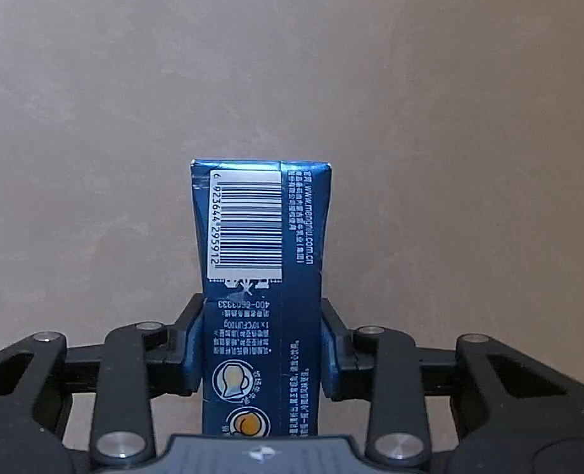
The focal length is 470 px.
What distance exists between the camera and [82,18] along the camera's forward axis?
0.178 meters

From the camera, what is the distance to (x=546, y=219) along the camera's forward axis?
0.606 ft

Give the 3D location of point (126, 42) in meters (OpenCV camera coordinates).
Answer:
(-0.070, -0.082, 0.178)

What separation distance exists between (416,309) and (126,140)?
0.132m

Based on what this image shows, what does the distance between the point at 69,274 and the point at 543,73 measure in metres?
0.223

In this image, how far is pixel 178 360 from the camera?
9.4 cm

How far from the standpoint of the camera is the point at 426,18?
0.607 feet

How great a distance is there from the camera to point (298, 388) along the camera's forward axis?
4.55 inches

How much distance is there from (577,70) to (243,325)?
194 mm

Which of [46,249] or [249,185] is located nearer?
[249,185]

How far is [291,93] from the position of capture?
0.590 feet

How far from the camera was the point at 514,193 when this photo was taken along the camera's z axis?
0.184 metres

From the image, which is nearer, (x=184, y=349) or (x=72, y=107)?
(x=184, y=349)

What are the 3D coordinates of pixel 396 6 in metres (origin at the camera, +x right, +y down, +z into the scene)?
(0.046, -0.100, 0.185)

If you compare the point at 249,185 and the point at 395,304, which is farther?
the point at 395,304

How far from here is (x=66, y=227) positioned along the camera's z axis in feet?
0.562

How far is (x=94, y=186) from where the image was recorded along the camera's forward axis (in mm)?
173

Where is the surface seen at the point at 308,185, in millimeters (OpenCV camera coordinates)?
(4, -13, 116)

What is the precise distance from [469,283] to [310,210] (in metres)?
0.098

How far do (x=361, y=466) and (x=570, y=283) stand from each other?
0.562ft

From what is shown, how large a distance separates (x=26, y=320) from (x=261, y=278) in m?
0.115
